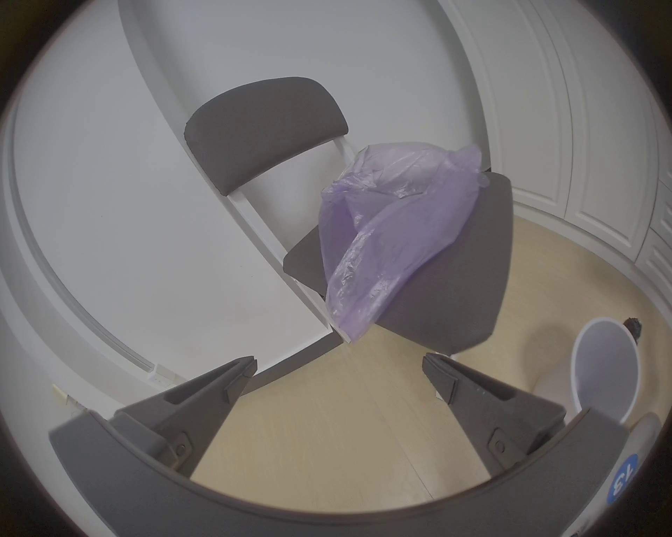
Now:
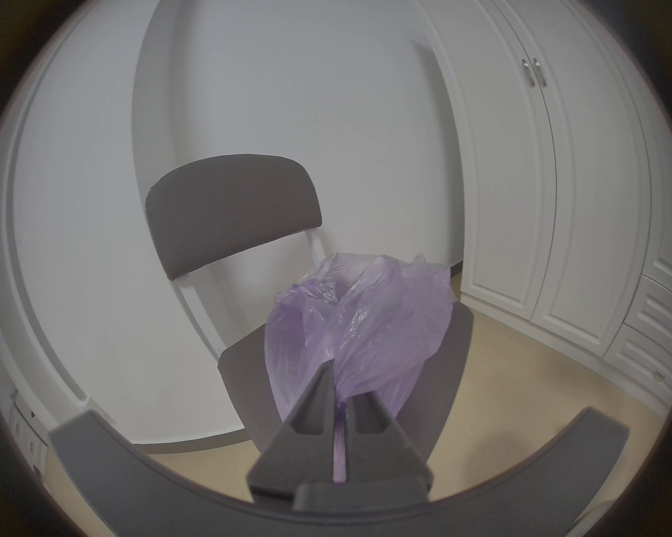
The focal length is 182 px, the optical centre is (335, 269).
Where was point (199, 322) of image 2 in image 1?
[258, 233]
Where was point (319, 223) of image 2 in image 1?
[346, 131]
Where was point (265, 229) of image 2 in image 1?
[301, 138]
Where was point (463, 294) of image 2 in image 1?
hidden
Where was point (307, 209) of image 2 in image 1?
[333, 119]
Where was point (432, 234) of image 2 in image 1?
[456, 140]
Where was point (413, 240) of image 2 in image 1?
[438, 147]
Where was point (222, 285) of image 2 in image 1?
[264, 217]
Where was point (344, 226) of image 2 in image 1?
[368, 139]
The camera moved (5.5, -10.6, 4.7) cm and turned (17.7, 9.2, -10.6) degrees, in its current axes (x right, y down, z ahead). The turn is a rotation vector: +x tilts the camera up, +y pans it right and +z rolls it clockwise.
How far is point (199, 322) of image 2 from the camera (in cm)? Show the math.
Match in image 1: (258, 233)
Lens distortion: too large to triangulate
Estimated depth ≈ 30.4 cm
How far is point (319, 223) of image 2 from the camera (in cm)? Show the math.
Match in image 1: (346, 131)
Lens distortion: too large to triangulate
Estimated depth ≈ 48.2 cm
